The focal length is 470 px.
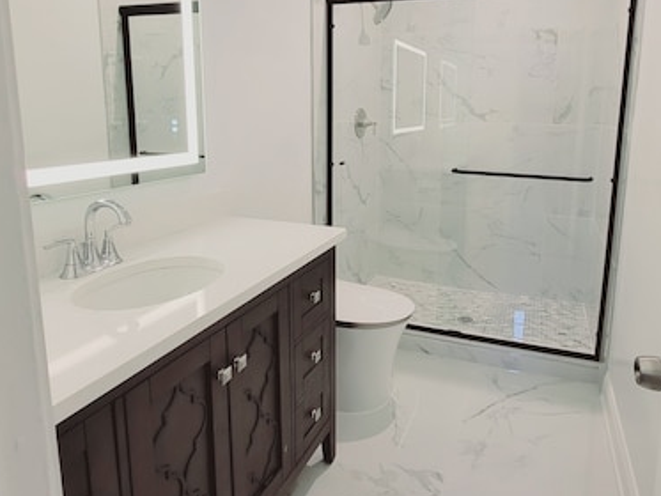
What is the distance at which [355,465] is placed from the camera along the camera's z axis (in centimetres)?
185

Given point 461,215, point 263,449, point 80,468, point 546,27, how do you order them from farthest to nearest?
1. point 461,215
2. point 546,27
3. point 263,449
4. point 80,468

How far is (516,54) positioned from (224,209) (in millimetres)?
2041

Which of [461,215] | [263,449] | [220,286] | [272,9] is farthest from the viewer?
[461,215]

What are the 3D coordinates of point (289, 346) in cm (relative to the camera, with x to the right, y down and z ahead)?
(-10, 26, 140)

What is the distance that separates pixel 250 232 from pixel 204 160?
29cm

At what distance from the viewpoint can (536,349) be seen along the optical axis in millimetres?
2363

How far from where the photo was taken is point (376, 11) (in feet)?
8.40

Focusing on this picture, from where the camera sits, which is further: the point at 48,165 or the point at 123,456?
the point at 48,165

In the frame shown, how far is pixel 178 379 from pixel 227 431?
0.26 m

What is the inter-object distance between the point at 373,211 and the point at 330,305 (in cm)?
152

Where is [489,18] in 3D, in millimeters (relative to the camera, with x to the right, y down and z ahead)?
(978, -1402, 2621)

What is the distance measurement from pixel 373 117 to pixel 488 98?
745 millimetres

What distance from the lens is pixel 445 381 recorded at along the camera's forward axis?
2.34 metres

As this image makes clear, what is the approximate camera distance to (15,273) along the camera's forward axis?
38 cm

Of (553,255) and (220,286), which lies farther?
(553,255)

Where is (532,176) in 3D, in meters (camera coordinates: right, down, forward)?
(1.27, -0.45, 2.79)

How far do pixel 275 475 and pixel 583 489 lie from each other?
1.06 metres

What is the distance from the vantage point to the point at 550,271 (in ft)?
9.34

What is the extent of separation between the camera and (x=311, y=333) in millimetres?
1528

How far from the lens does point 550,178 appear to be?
8.94 feet

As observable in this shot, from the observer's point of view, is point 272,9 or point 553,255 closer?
point 272,9

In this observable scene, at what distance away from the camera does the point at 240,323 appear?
1.16m
